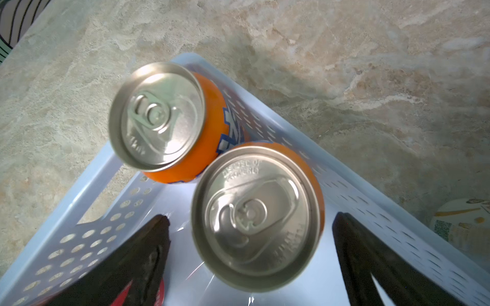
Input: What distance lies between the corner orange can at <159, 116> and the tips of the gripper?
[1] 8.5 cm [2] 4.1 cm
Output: 1
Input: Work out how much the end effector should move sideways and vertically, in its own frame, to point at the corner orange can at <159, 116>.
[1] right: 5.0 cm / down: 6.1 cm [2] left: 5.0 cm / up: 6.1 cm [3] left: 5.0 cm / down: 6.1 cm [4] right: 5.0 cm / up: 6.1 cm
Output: 2
